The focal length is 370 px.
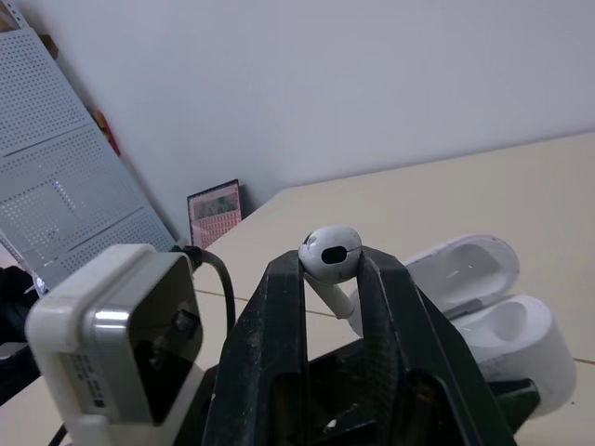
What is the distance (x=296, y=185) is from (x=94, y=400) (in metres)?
0.825

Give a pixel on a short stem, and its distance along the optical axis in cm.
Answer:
[330,297], 10.5 cm

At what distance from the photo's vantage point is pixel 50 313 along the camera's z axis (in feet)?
0.309

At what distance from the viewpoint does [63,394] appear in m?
0.099

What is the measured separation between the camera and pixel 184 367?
4.68 inches

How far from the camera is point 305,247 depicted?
0.324 ft

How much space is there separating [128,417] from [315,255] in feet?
0.224

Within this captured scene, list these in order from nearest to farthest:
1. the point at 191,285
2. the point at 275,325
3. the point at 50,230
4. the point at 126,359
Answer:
the point at 275,325 < the point at 126,359 < the point at 191,285 < the point at 50,230

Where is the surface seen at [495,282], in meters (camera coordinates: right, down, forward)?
(0.059, 0.017, 0.108)

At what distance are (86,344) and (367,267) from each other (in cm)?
7.5

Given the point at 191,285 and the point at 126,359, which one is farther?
the point at 191,285

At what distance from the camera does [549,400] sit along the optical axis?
87mm

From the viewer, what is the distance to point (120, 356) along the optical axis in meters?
0.094

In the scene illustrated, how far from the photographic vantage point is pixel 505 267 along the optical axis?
0.107 meters

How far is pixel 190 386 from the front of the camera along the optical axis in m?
0.122

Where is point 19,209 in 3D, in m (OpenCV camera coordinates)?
(-0.861, -0.052, 1.106)

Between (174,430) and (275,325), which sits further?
(174,430)

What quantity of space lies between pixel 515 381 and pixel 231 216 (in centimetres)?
96.6
